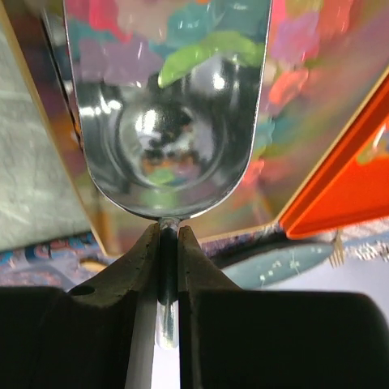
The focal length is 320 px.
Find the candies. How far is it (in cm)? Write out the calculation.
Pixel: (199, 49)
Edge pixels: (163, 65), (262, 43)
Size in pixels = sqrt((262 - 163)^2 + (65 - 43)^2) = 101 px
Physical size ≈ 3.2 cm
Distance from the camera = focal length * physical size / size in pixels = 320 * 3.2 / 101 = 10.1 cm
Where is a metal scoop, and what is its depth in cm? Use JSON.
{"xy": [167, 138], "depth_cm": 10.9}
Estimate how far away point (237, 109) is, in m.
0.11
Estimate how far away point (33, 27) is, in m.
0.11
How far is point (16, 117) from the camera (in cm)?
15.2
